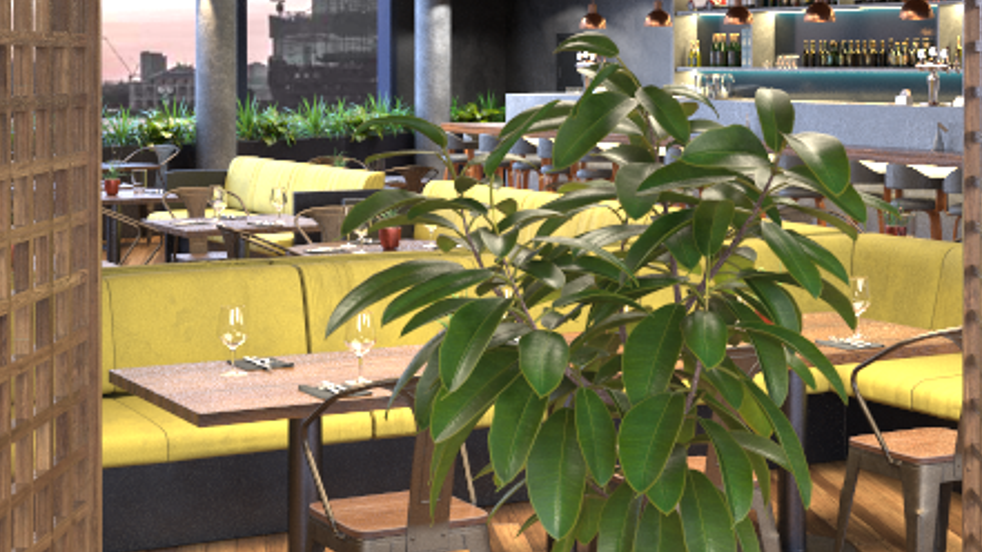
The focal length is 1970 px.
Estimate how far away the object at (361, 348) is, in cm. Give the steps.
Edges: (362, 312), (362, 385)
Physical span ≈ 21.7 cm
Span in the image = 385 - 312 = 73 px
Distance = focal length * physical span / span in the image = 1970 * 21.7 / 73 = 585.6 cm
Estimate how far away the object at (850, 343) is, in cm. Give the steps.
Edges: (815, 343), (884, 343)
Physical span ≈ 23.1 cm
Span in the image = 884 - 815 = 69 px
Distance = focal length * physical span / span in the image = 1970 * 23.1 / 69 = 659.5 cm
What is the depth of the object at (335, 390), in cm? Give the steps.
Edges: (298, 390), (371, 387)
Physical span ≈ 21.0 cm
Span in the image = sqrt((371 - 298)^2 + (390 - 387)^2) = 73 px
Distance = focal length * physical span / span in the image = 1970 * 21.0 / 73 = 566.7 cm
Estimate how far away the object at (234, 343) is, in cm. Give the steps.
Edges: (233, 305), (234, 373)
Physical span ≈ 20.5 cm
Span in the image = sqrt((234 - 233)^2 + (373 - 305)^2) = 68 px
Distance = focal length * physical span / span in the image = 1970 * 20.5 / 68 = 593.9 cm
